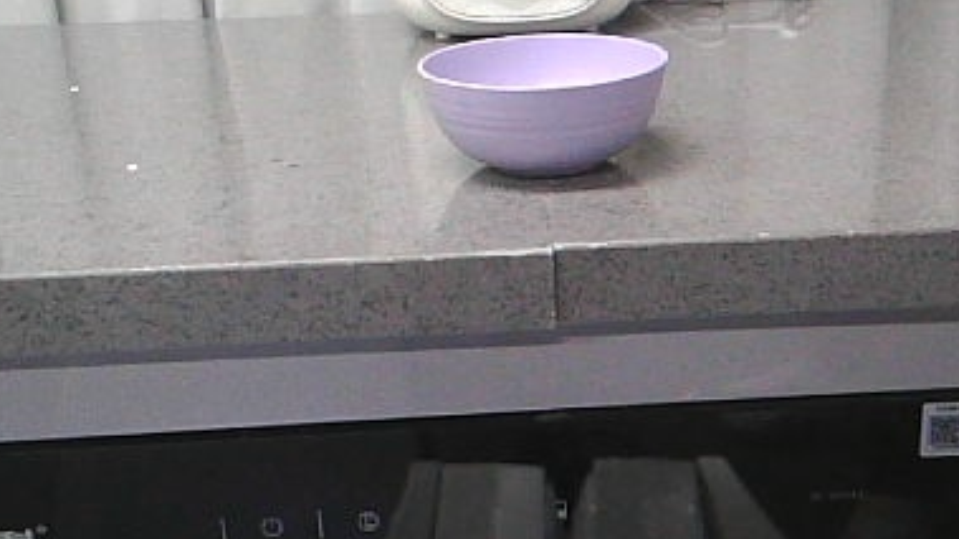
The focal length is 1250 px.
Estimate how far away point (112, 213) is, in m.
0.633
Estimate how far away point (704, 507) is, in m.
0.106
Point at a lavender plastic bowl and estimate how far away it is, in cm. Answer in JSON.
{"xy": [535, 102], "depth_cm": 60.9}
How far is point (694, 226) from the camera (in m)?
0.581
